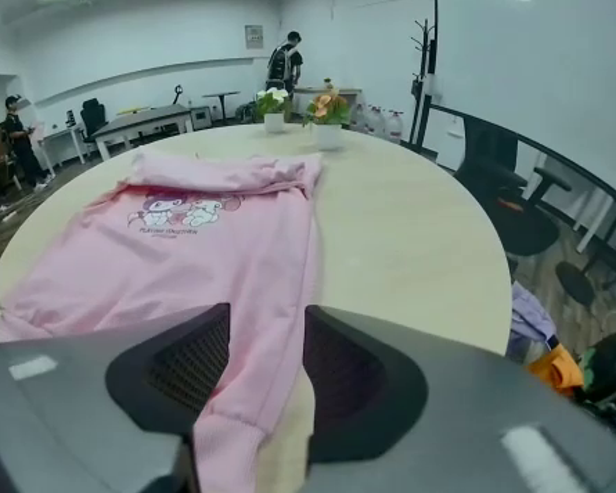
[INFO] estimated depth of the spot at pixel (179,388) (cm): 6.9
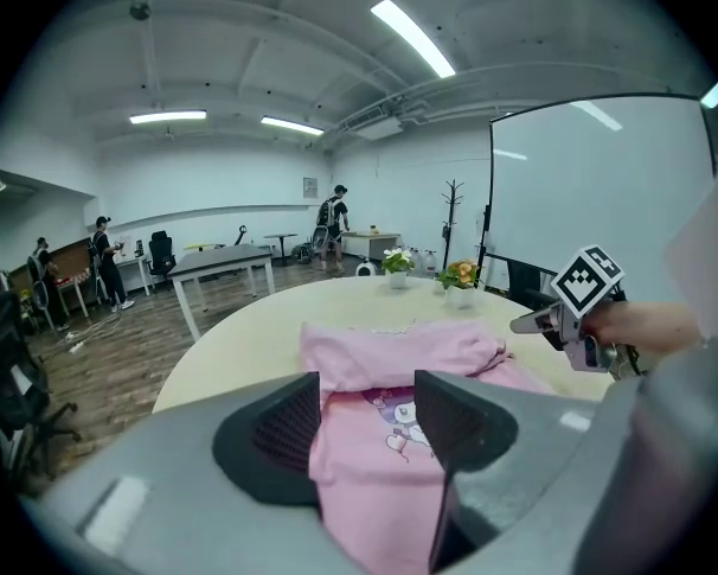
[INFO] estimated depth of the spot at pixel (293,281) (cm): 302.1
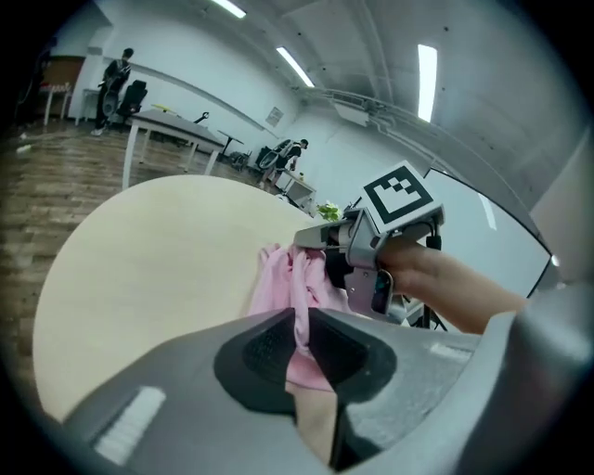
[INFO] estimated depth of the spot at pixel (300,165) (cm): 385.3
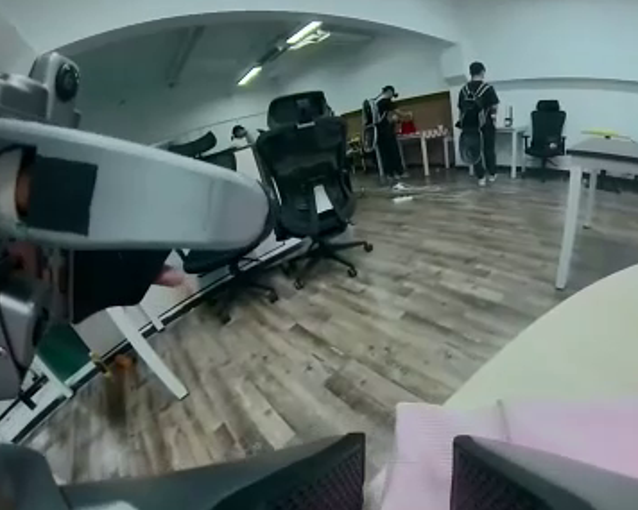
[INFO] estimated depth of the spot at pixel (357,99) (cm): 564.0
